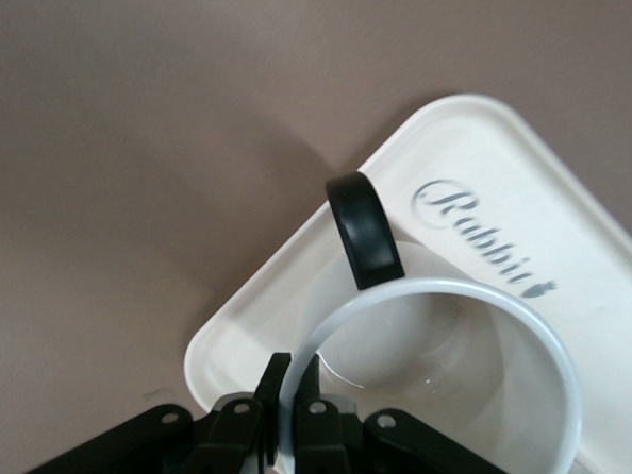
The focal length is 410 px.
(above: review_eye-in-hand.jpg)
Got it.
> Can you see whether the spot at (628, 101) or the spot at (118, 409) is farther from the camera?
The spot at (118, 409).
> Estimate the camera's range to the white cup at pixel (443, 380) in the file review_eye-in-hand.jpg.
Approximately 7.8 inches.
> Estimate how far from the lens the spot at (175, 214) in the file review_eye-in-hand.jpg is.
Approximately 8.6 inches.
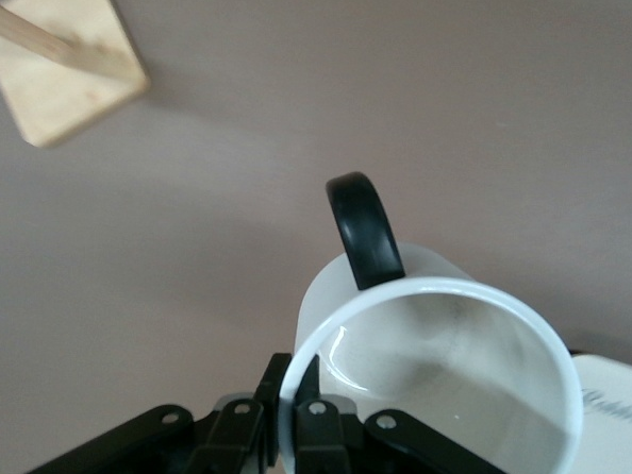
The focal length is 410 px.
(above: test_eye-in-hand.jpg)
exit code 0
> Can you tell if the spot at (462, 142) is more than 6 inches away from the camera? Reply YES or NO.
YES.
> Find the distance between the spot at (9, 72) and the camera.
Approximately 18.4 inches.
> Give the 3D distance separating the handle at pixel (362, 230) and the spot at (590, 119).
Approximately 14.8 inches.
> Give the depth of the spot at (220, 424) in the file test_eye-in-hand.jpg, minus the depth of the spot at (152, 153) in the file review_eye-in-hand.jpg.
-4.0 inches.
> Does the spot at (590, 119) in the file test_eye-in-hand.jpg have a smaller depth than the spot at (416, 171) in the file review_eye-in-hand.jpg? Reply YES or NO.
NO.
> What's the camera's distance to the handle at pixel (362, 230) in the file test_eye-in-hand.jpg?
Approximately 5.2 inches.
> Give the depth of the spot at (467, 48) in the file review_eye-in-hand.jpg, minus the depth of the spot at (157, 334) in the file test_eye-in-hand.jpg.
-10.9 inches.
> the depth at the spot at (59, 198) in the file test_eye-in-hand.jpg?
Approximately 18.8 inches.
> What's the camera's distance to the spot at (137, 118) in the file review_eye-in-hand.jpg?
Approximately 8.2 inches.
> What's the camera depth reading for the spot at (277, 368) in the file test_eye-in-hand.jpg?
Approximately 5.8 inches.
